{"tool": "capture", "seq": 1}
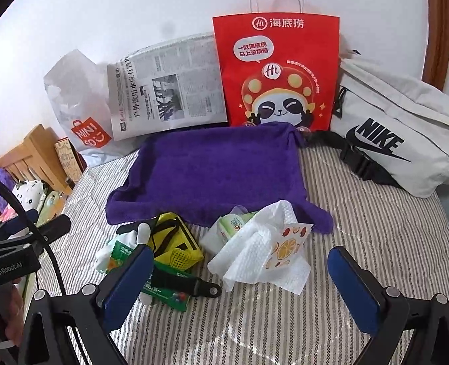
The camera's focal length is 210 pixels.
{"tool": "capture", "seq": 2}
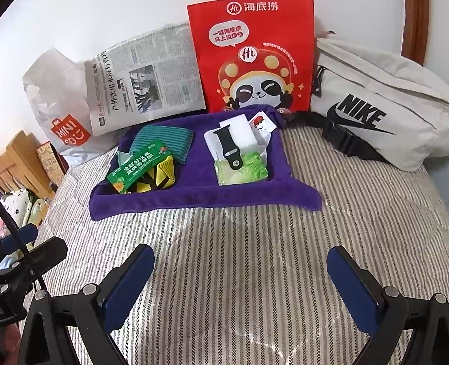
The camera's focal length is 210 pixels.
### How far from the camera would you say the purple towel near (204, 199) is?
30.1 cm

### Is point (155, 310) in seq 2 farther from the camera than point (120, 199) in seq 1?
no

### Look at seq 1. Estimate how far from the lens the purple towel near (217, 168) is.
40.5 cm

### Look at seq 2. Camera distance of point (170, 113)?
43.3 cm

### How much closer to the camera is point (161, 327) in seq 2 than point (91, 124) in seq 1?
18.6 cm

